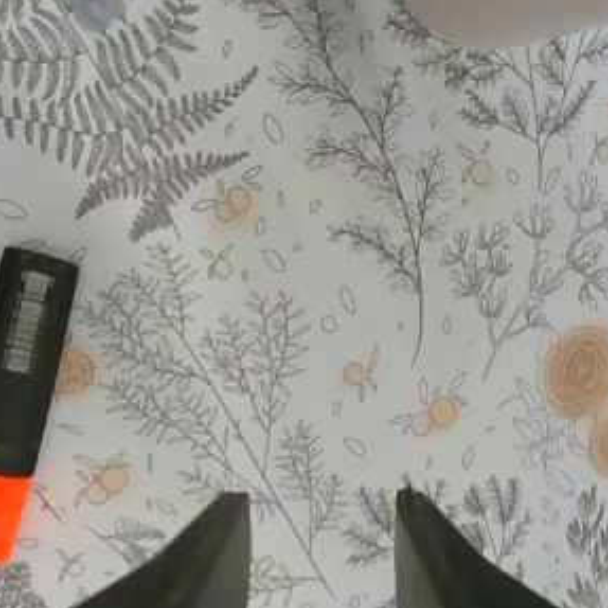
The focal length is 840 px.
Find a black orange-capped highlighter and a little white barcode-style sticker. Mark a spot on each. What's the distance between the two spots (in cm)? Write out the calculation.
Black orange-capped highlighter: pixel (3, 416), depth ~ 26.8 cm
Little white barcode-style sticker: pixel (22, 342), depth ~ 26.6 cm
Offset across the image ~ 2.5 cm
Depth offset = 26.8 - 26.6 = 0.2 cm
Total distance = sqrt(offset across the image**2 + depth offset**2) = sqrt(2.5**2 + 0.2**2) = 2.5 cm
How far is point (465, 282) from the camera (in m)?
0.324
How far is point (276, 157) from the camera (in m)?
0.289
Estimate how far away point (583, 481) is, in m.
0.367
